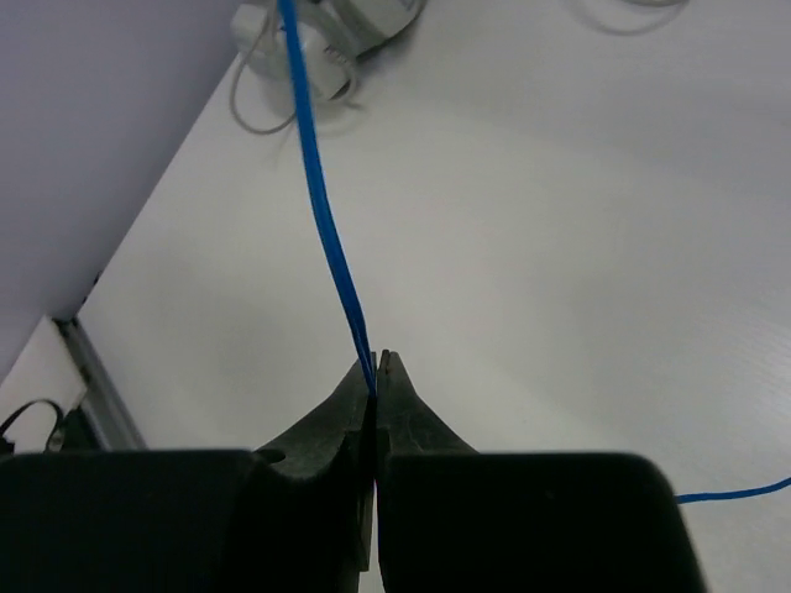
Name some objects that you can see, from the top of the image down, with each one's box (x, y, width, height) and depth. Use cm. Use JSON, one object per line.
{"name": "white electrical device", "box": [231, 0, 195, 133], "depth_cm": 37.3}
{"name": "white cable", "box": [229, 0, 131, 136], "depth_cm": 36.9}

